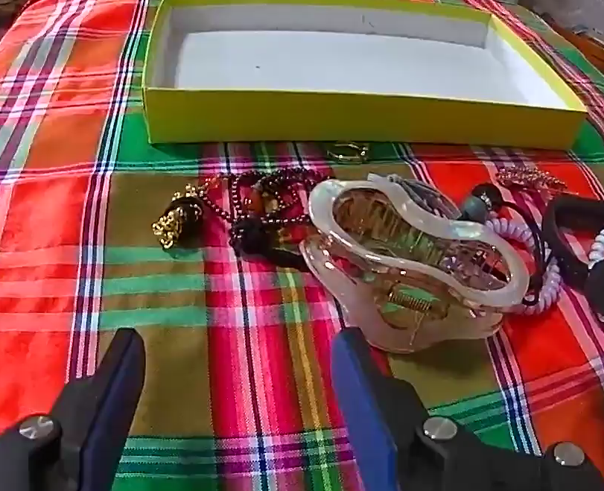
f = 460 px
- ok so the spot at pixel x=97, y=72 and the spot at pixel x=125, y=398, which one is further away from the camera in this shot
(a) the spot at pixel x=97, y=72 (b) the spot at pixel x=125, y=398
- a
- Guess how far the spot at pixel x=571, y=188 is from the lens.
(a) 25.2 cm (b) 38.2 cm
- a
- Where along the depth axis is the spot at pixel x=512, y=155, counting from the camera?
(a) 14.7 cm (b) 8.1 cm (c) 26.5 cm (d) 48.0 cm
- c
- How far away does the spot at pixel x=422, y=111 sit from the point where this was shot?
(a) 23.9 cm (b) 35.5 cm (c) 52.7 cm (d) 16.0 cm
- a
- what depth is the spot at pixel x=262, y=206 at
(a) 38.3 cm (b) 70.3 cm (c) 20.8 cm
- c
